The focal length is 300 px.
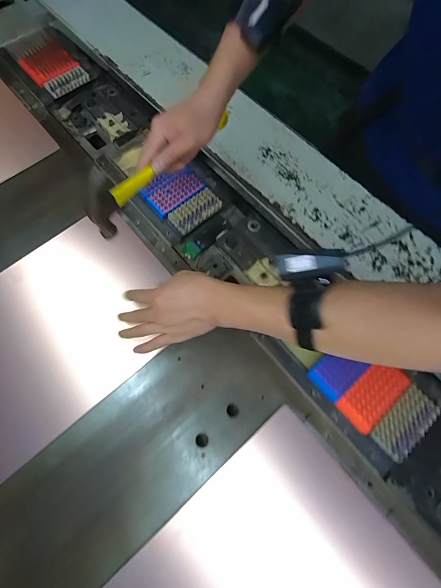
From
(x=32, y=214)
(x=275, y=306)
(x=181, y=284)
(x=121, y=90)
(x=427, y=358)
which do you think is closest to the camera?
(x=427, y=358)

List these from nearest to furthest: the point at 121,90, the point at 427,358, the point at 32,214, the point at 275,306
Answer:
the point at 427,358
the point at 275,306
the point at 32,214
the point at 121,90

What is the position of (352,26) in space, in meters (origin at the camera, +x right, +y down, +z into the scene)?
(0.643, -1.324, 1.431)

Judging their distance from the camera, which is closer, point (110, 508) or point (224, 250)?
point (110, 508)

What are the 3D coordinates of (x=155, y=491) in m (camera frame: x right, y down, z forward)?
(-0.093, 0.270, 0.439)

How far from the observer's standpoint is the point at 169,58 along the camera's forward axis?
24.61 inches

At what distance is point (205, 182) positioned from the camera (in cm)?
58.2

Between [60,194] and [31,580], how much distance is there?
59.9 centimetres

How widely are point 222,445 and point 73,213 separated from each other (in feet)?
1.58

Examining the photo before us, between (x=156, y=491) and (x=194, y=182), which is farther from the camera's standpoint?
(x=194, y=182)

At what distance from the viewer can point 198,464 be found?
0.45 metres

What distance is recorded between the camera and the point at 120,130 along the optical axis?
61.8 centimetres

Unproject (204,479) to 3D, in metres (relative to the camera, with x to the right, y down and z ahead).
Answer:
(-0.026, 0.255, 0.446)

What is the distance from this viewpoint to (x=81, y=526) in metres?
0.42

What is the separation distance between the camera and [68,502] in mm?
430

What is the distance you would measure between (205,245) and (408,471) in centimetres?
45.6

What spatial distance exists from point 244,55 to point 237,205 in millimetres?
273

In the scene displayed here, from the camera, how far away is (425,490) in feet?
1.54

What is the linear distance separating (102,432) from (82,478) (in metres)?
0.06

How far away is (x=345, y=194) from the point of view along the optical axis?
0.55 m

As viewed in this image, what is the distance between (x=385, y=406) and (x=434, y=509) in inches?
5.31

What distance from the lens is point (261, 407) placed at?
0.48 meters
